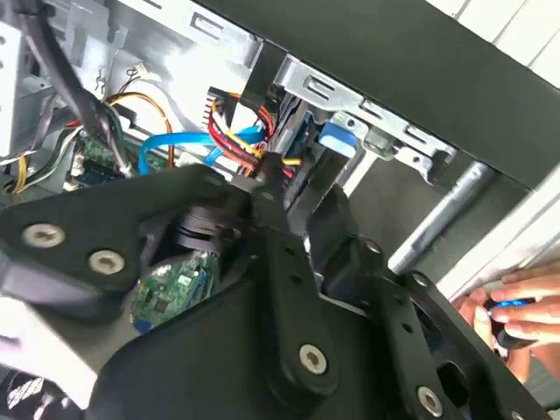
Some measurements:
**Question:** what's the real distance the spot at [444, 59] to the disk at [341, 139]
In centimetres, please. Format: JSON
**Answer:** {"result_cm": 4.9}

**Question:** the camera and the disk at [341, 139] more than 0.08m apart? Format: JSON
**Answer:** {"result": true}

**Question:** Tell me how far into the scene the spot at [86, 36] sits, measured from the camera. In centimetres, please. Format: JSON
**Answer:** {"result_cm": 22.8}

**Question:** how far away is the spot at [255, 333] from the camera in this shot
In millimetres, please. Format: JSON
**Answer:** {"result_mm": 70}

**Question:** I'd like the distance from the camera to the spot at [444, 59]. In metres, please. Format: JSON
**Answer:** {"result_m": 0.125}

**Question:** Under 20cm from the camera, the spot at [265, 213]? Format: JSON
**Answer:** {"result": true}

